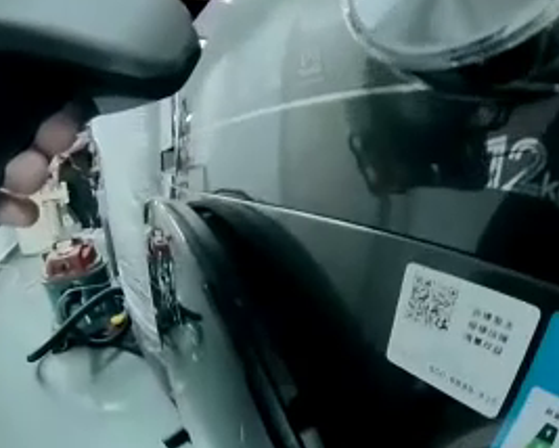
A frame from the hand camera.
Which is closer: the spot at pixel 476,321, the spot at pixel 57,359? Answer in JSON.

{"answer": "spot at pixel 476,321"}

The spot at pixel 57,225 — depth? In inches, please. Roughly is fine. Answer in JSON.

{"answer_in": 136}

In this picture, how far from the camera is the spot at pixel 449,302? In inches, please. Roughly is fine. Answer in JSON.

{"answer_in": 3}

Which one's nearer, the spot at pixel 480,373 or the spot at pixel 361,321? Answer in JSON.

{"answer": "spot at pixel 480,373"}

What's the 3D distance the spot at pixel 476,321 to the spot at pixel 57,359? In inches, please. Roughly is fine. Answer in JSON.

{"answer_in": 66}

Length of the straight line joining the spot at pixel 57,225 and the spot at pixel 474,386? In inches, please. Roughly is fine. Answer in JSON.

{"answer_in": 169}

